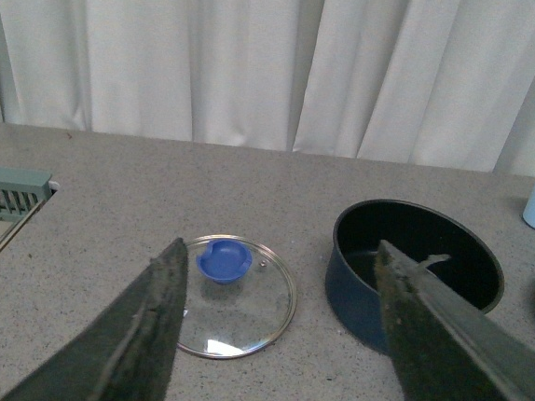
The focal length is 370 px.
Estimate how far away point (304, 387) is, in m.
0.341
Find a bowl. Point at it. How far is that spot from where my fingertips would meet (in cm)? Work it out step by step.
Where the fingertips would meet: at (280, 250), depth ≈ 10.2 cm
Bowl: at (226, 260), depth ≈ 41.3 cm
Forward = object depth − fingertip depth = 41.3 − 10.2 = 31.1 cm
Right of the fingertips ≈ -2.9 cm
Down from the fingertips ≈ 6.8 cm
Straight-line distance = √(forward² + right² + down²) = √(31.1² + (-2.9)² + 6.8²) = 32.0 cm
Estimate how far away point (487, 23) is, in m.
0.575
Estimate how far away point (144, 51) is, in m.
0.649
